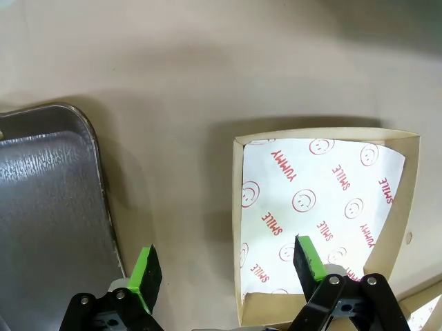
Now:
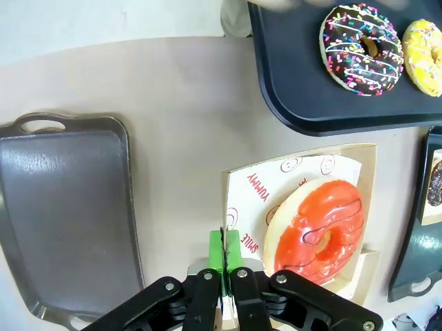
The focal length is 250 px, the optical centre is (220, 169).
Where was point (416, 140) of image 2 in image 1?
out of view
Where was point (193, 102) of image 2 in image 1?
[232, 63]
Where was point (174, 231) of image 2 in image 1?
[202, 298]
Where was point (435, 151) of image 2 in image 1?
out of view
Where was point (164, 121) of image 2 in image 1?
[172, 104]
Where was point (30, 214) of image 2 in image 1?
out of view
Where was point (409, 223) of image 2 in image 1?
out of view
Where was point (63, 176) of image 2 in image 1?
[13, 212]
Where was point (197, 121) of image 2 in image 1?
[241, 101]
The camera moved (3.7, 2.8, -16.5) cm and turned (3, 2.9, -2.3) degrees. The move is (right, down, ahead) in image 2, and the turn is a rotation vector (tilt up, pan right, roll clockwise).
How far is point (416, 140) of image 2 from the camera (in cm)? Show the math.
In image 1: out of view, so can't triangulate
Estimated depth ≈ 35.2 cm
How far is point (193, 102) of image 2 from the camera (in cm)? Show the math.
In image 1: (232, 63)
Lens distortion: too large to triangulate
Estimated depth ≈ 31.4 cm
